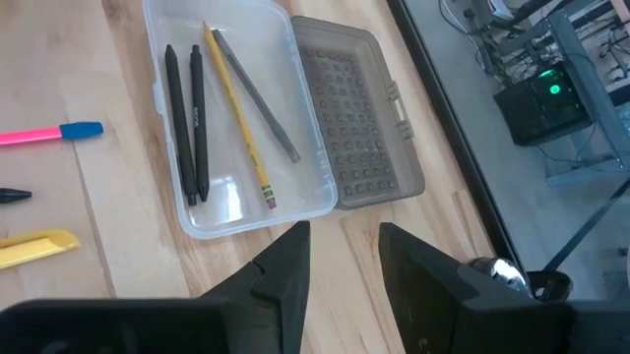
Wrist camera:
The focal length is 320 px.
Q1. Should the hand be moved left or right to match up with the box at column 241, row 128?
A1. Confirmed: left.

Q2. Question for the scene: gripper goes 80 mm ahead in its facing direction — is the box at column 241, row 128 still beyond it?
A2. Yes

